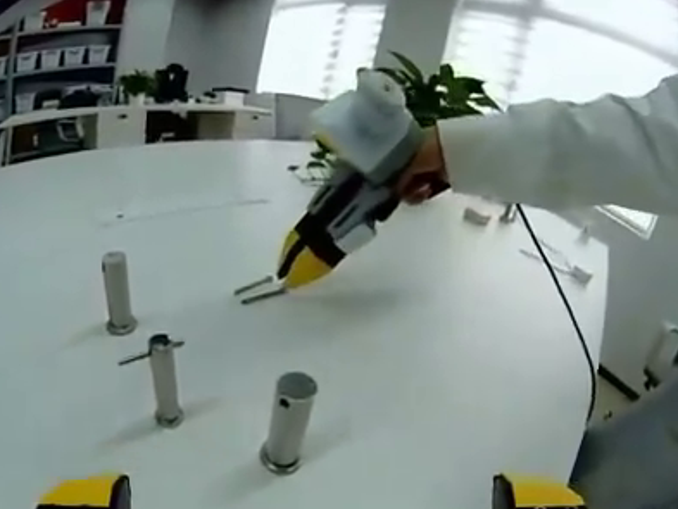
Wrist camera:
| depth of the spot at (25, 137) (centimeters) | 323.2 |
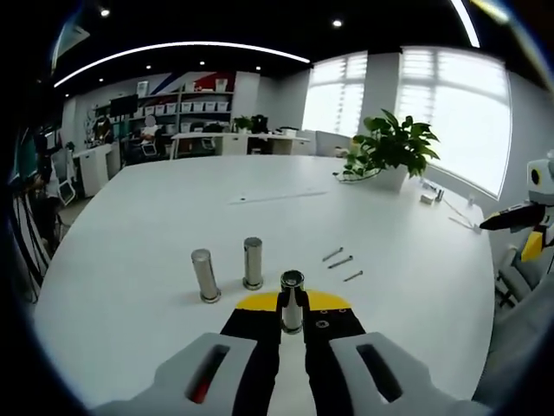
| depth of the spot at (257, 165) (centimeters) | 76.5 |
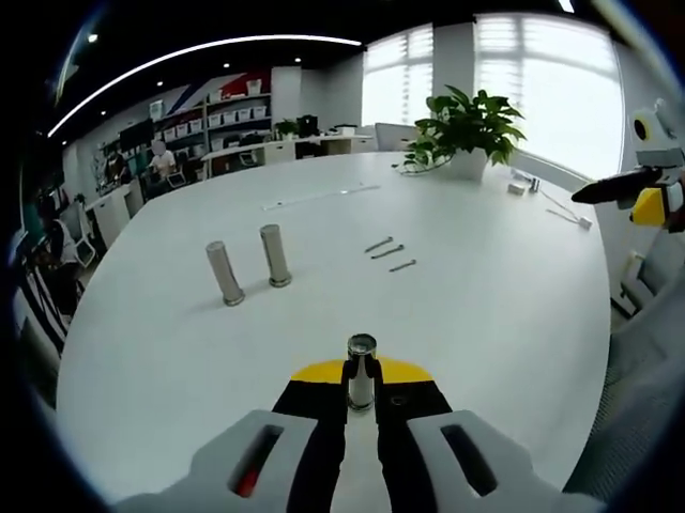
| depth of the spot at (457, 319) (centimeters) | 19.6 |
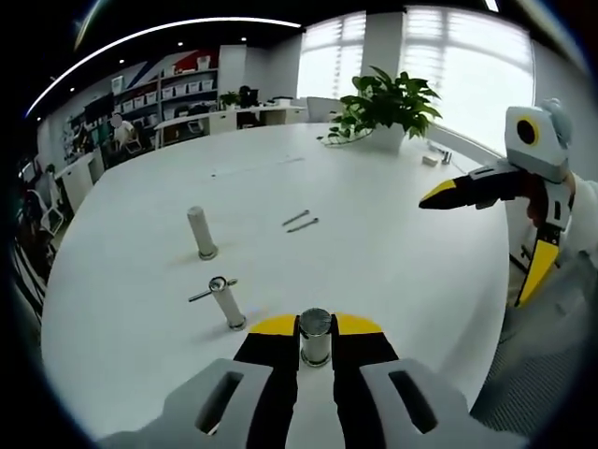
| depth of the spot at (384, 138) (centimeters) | 70.1 |
